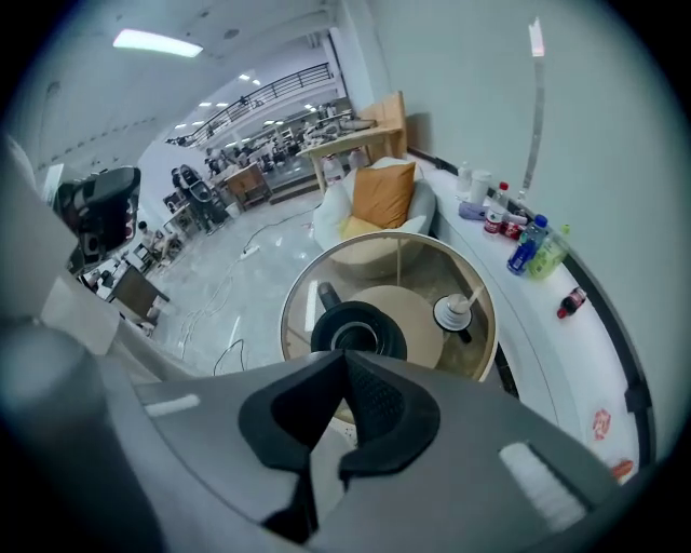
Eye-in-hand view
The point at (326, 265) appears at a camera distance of 640 mm.
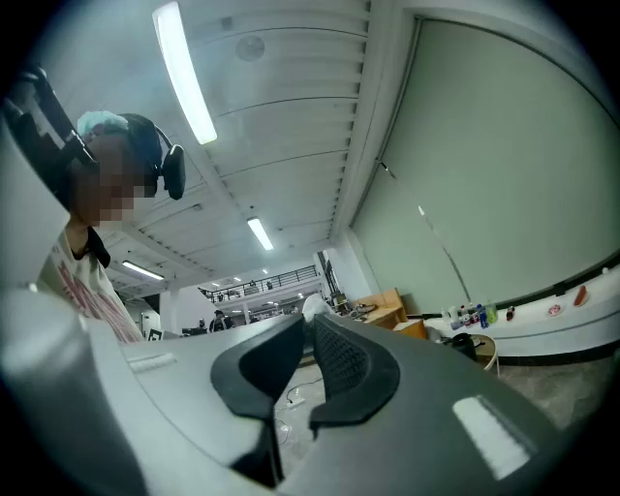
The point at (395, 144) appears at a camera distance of 1425 mm.
